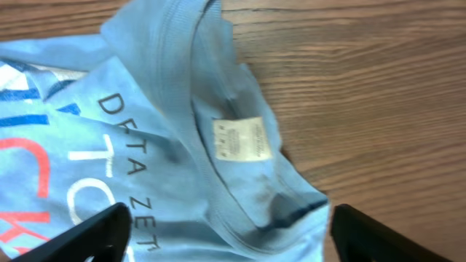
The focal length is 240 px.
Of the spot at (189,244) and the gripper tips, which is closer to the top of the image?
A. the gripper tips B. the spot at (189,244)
A. the gripper tips

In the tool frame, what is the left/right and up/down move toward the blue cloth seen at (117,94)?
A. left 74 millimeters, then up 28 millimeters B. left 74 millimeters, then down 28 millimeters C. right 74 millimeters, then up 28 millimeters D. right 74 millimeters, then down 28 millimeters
A. left 74 millimeters, then up 28 millimeters

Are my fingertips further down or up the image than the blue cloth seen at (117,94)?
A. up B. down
B. down

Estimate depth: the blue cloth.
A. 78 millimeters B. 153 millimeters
B. 153 millimeters

